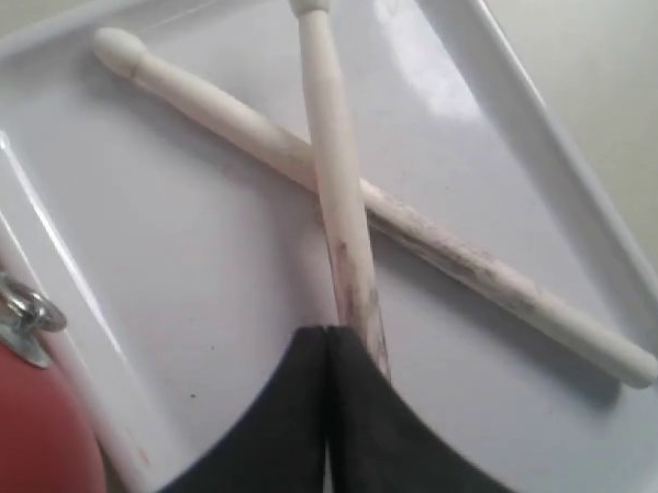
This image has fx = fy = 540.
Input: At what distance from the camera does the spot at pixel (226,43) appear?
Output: Approximately 7in
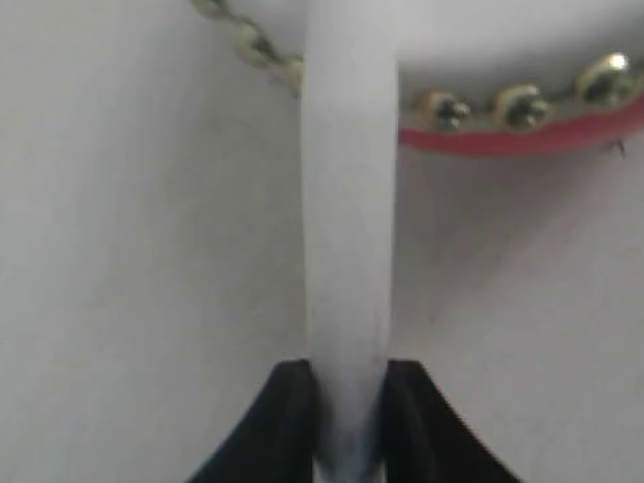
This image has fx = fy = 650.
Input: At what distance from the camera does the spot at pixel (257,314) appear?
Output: Approximately 10in
